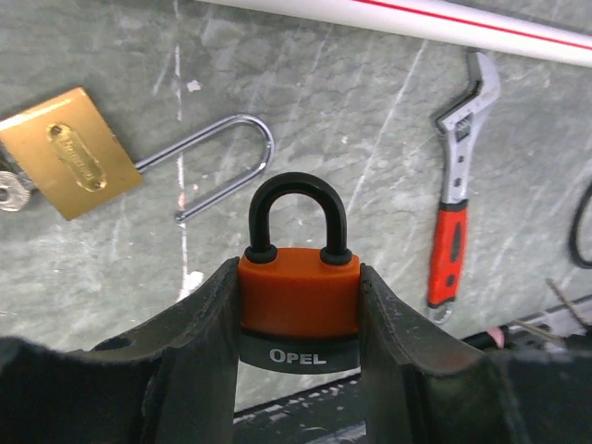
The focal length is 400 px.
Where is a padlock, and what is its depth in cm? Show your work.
Pixel: (297, 281)
Edges: (239, 272), (359, 272)
Apparent size = 359 - 239 = 120 px
Actual size: about 4.0 cm
Distance from the camera = focal length * actual size / apparent size = 400 * 4.0 / 120 = 13.3 cm
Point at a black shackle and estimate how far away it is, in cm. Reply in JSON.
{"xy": [289, 182], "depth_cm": 12.5}
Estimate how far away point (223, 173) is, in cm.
25.7
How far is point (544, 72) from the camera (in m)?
0.372
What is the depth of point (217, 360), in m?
0.103
